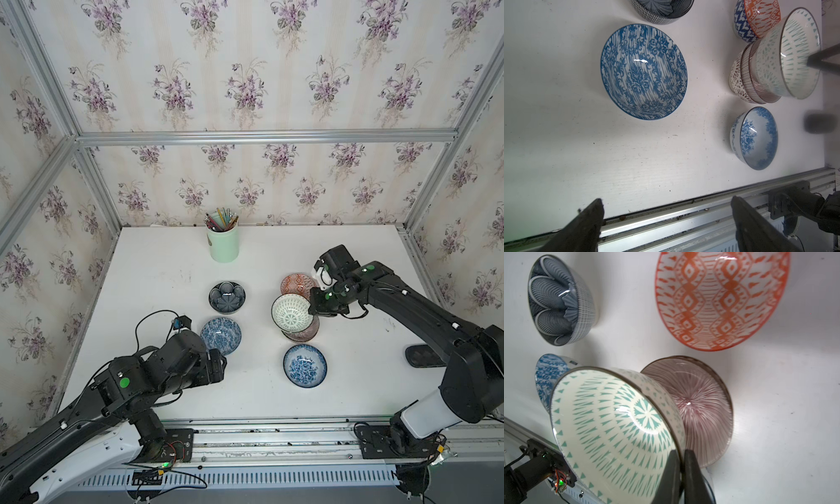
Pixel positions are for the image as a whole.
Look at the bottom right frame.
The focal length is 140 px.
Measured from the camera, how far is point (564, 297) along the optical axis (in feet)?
0.811

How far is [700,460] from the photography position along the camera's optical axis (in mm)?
161

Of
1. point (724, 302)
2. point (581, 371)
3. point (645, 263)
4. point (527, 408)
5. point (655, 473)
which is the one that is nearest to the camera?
point (581, 371)

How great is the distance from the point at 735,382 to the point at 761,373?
0.102 ft

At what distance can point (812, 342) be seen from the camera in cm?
14.5

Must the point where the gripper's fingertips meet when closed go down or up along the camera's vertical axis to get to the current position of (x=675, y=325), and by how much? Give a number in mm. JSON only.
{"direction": "up", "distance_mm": 103}

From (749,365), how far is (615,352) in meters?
0.215

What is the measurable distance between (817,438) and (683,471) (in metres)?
0.188

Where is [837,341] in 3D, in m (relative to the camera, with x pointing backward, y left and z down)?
(-0.137, -0.171, -0.035)

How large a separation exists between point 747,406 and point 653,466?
135 mm

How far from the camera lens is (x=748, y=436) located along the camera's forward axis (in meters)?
0.191

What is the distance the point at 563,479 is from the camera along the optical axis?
392mm

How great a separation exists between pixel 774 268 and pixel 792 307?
0.055m

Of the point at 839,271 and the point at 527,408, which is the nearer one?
the point at 839,271

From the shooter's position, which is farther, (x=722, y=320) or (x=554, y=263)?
(x=554, y=263)

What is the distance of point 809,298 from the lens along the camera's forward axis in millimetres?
140

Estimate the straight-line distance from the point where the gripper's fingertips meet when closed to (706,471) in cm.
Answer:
14.0

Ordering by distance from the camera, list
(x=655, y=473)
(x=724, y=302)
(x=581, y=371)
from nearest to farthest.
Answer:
(x=581, y=371)
(x=655, y=473)
(x=724, y=302)

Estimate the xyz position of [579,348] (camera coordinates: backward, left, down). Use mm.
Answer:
(-288, 183, -54)

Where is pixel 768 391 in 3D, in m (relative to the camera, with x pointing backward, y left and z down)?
(-0.171, -0.121, 0.015)

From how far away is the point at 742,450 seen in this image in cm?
19.8

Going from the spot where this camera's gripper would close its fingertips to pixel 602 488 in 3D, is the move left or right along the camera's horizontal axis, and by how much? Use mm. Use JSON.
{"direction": "left", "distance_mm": 63}

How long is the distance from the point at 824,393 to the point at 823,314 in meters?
0.079

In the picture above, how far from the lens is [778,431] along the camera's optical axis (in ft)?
0.575

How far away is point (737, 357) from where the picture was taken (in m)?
0.177

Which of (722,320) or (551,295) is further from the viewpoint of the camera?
(551,295)

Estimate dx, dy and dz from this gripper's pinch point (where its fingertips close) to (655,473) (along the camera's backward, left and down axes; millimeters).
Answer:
(-30, 19, 28)
